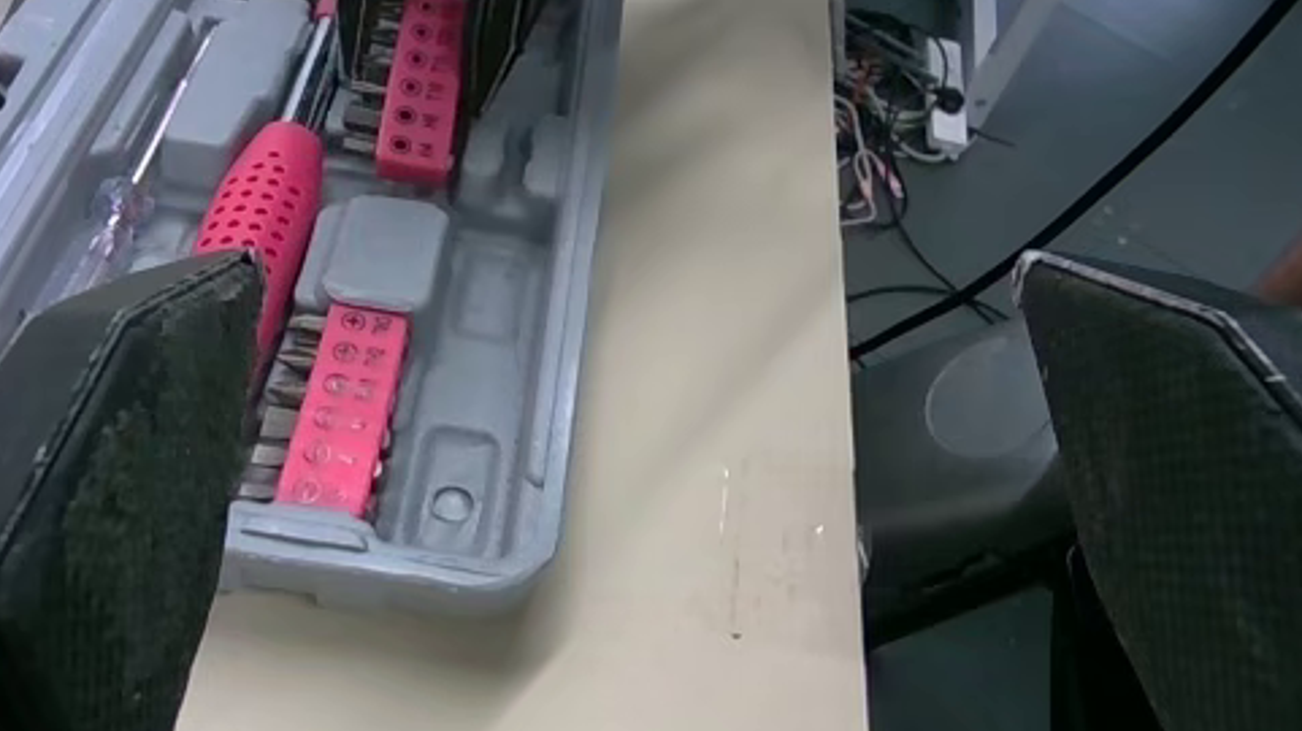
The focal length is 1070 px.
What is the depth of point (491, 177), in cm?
24.7
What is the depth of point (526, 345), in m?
0.218
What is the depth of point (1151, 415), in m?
0.078
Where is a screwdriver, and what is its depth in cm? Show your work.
Location: (266, 207)
Edges: (236, 162), (319, 188)
Span in the image = sqrt((319 - 236)^2 + (188 - 162)^2) = 87 px
Real span: about 1.8 cm
Distance = focal length * real span / span in the image = 1070 * 1.8 / 87 = 22.1 cm
